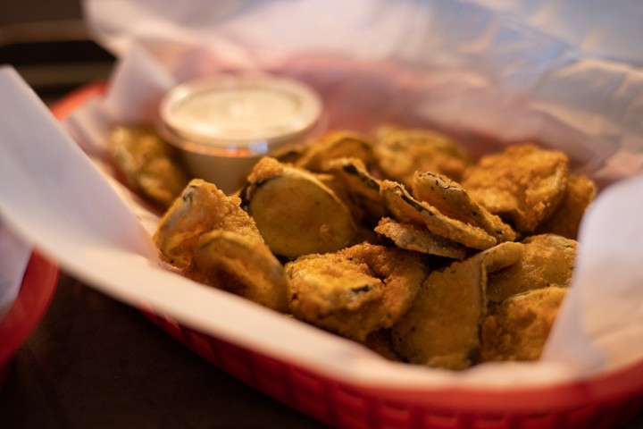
Q1. checking depth order, the ramekin of sauce or the breaded pickle chip seen at <354, 288> nearer the camera? Reply in plain English.
A1. The breaded pickle chip, I think.

Q2. How long is the ramekin of sauce physically? Reply in plain English.
A2. About 2.6 in.

Q3. What's the physical length of the breaded pickle chip seen at <354, 288>? Reply in plain English.
A3. around 1.6 in

